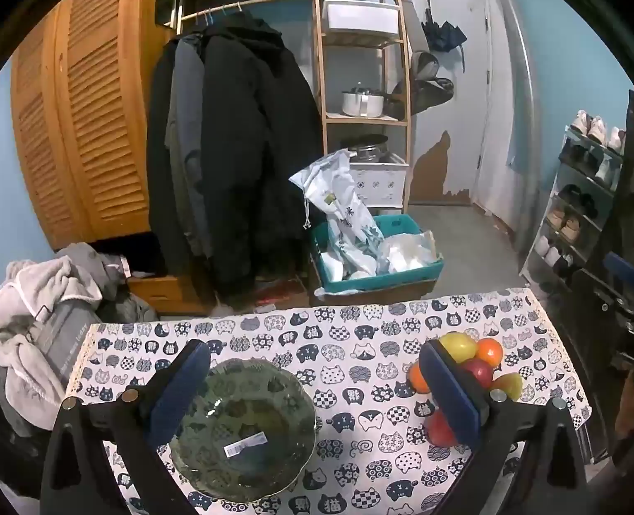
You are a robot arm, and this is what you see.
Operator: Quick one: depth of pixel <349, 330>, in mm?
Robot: 475 mm.
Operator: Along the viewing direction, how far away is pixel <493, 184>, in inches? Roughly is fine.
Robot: 60 in.
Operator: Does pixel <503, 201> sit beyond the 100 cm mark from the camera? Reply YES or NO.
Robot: YES.
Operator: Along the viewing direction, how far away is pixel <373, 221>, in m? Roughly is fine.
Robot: 0.80 m.
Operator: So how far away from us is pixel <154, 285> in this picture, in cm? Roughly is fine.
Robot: 85 cm.
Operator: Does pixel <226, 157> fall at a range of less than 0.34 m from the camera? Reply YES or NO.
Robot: NO.
